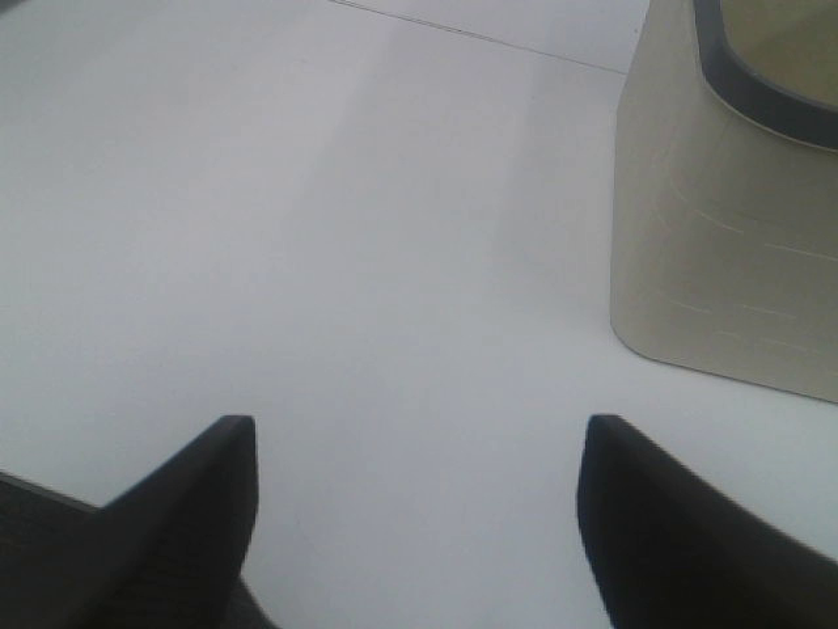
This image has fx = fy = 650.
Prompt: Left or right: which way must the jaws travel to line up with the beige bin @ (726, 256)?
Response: Right

